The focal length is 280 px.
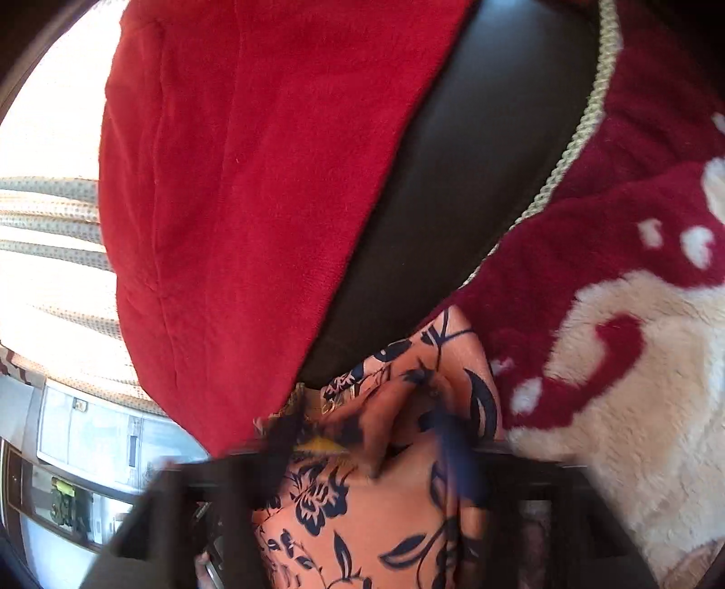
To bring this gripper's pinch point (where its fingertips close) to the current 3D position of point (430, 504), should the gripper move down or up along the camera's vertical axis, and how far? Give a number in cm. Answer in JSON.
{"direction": "down", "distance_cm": 3.0}

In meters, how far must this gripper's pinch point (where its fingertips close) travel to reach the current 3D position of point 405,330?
0.098

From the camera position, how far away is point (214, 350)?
0.378 metres

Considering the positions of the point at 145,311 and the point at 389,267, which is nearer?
the point at 389,267

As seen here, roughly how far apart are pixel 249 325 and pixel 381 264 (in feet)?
0.600

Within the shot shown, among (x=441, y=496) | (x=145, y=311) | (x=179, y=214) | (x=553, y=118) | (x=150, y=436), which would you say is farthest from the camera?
(x=150, y=436)

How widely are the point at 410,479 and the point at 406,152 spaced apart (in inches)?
7.00

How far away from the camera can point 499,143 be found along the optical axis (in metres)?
0.132

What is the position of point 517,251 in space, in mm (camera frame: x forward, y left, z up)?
(126, -77, 35)

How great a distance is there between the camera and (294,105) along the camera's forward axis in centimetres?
15.1

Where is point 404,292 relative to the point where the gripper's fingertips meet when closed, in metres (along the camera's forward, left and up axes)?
(0.079, -0.027, 0.056)

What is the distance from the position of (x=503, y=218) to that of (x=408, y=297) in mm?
93

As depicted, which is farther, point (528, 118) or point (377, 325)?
point (377, 325)

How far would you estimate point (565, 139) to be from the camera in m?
0.101

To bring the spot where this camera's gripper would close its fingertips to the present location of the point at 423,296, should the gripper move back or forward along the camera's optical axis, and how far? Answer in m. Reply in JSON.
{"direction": "forward", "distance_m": 0.071}

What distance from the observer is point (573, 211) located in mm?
98

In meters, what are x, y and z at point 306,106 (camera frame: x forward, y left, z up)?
(0.149, 0.042, 0.148)

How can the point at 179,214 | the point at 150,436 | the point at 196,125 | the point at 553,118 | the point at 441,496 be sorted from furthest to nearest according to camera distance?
the point at 150,436, the point at 179,214, the point at 196,125, the point at 553,118, the point at 441,496

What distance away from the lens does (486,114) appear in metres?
0.125

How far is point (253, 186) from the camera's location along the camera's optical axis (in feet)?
0.657

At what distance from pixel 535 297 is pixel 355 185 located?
5.23 inches

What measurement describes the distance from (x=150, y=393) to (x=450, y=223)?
1125 mm

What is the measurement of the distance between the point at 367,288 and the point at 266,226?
10.2 centimetres

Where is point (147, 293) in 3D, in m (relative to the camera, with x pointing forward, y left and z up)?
(0.381, 0.391, 0.045)

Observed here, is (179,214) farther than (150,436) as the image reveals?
No

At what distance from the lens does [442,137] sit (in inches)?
5.64

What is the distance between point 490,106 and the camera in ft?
0.398
